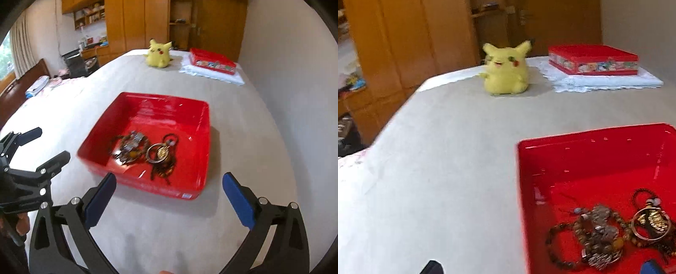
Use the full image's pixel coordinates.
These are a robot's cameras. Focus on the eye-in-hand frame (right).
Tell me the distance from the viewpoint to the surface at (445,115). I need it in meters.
~0.672 m
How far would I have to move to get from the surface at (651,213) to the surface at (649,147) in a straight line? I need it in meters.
~0.136 m
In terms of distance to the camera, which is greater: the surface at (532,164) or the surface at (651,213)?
The surface at (532,164)
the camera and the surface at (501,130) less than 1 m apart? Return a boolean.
True
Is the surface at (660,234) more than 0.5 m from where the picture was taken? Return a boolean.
False
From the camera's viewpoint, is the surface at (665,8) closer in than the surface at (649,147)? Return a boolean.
False
